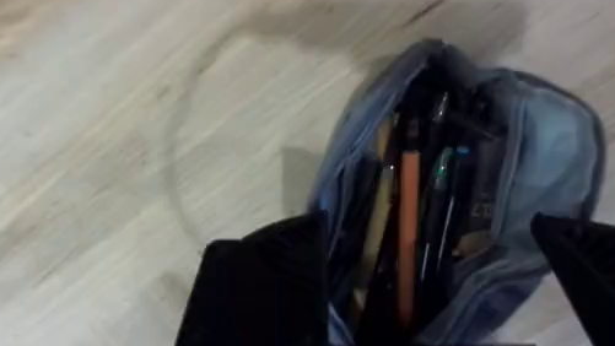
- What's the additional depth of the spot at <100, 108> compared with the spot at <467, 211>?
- Roughly 49 mm.
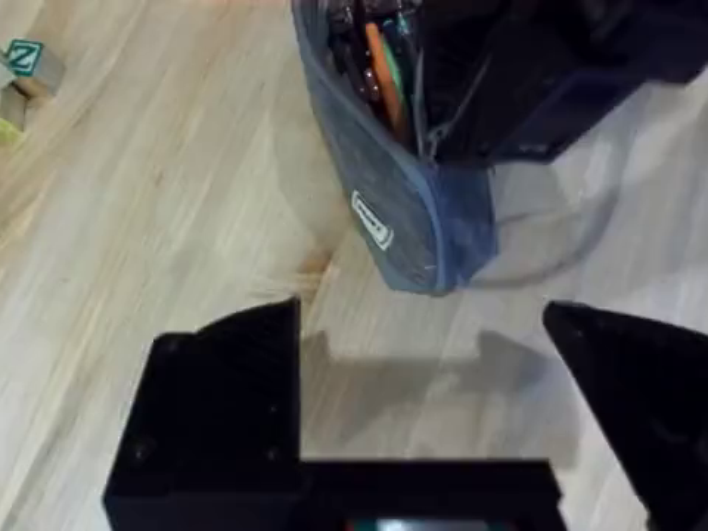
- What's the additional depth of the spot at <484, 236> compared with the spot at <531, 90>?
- Roughly 133 mm.
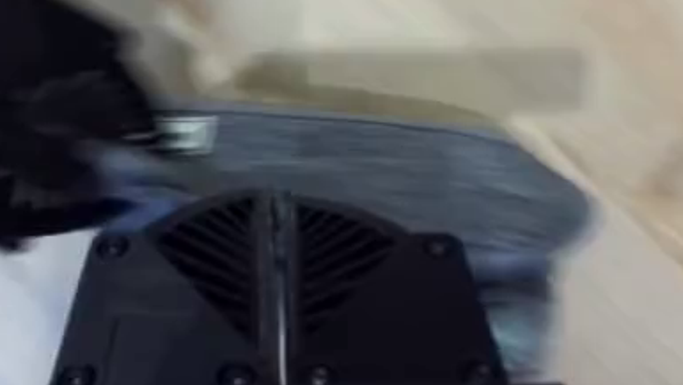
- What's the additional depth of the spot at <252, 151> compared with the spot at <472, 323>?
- Roughly 142 mm.
